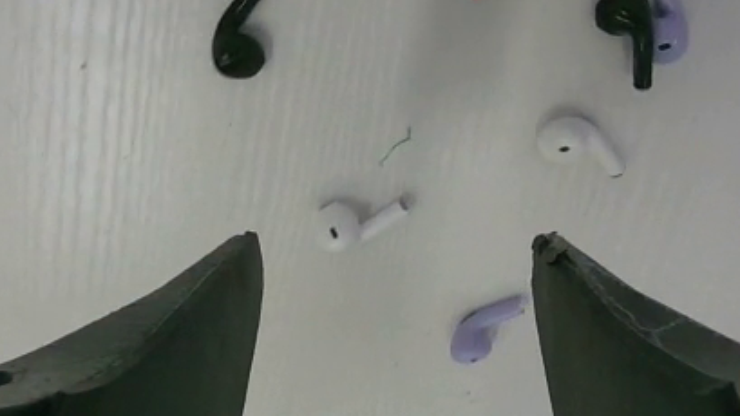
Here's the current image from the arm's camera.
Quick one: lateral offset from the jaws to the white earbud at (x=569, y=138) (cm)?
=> 5.7 centimeters right.
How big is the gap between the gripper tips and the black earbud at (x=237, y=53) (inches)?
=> 3.9 inches.
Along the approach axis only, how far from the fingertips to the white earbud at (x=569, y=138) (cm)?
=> 7.6 centimeters.
